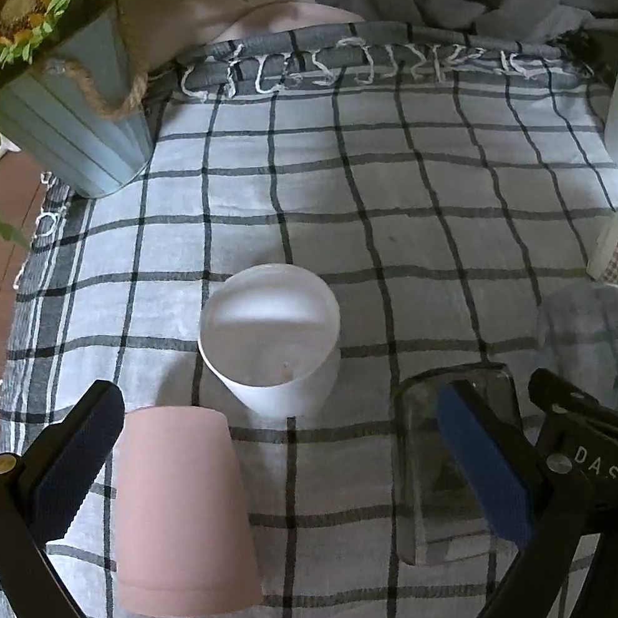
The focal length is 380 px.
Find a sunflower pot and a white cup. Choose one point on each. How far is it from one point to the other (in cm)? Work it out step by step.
Sunflower pot: pixel (61, 108), depth ≈ 22.8 cm
White cup: pixel (269, 330), depth ≈ 18.2 cm
Gap in the image plane ≈ 21.4 cm
Depth gap = 22.8 - 18.2 = 4.6 cm
Straight-line distance = √(gap in the image plane² + depth gap²) = √(21.4² + 4.6²) = 21.9 cm
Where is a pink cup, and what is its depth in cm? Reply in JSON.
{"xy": [186, 559], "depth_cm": 13.0}
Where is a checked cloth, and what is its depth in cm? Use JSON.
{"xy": [439, 173], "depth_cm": 28.4}
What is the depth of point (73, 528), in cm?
19.3
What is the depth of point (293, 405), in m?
0.188
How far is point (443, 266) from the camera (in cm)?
24.7
